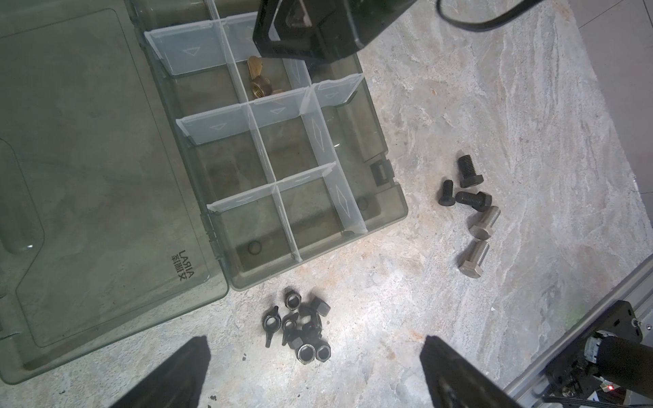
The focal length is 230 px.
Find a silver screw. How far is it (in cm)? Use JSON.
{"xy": [470, 268], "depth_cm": 30.7}
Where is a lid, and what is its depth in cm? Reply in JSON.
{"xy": [105, 248], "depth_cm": 22.3}
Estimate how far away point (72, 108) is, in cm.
22.4
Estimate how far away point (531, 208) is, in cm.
36.5
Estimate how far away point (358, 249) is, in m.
0.288
